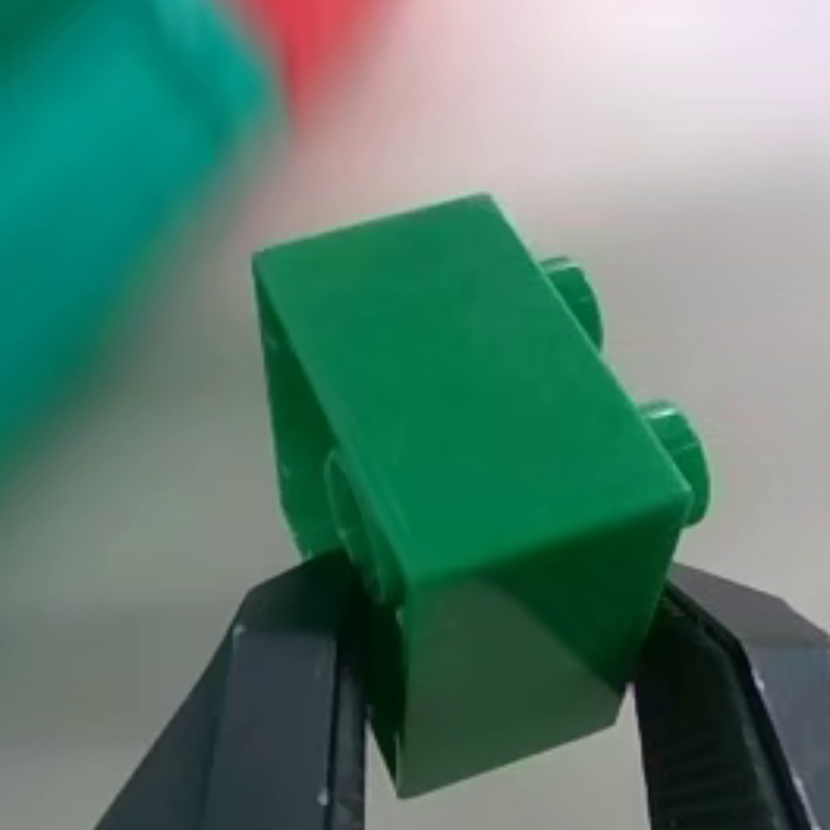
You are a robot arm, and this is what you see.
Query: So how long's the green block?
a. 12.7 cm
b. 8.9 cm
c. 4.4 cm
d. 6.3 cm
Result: c
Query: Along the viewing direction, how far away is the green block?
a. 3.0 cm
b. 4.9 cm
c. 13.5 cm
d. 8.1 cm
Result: d
